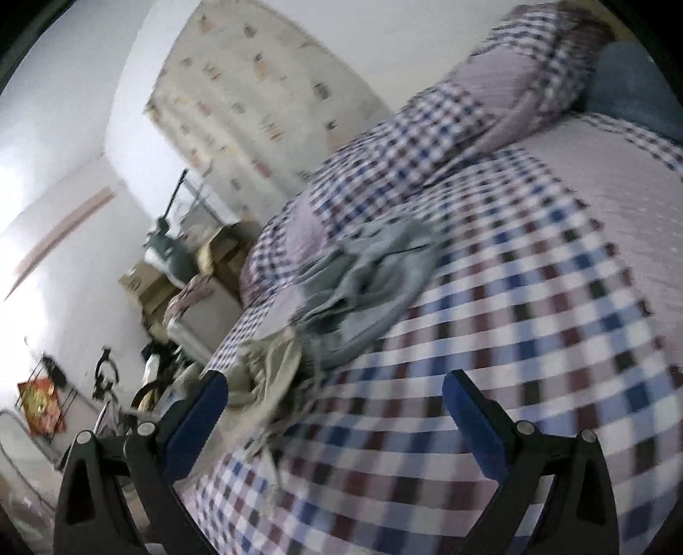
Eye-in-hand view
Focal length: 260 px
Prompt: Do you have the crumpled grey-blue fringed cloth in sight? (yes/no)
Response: Yes.

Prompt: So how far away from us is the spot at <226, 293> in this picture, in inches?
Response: 59.7 inches.

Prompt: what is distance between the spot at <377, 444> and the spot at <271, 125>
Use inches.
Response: 56.4 inches.

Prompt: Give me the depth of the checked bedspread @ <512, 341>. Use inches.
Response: 8.6 inches.

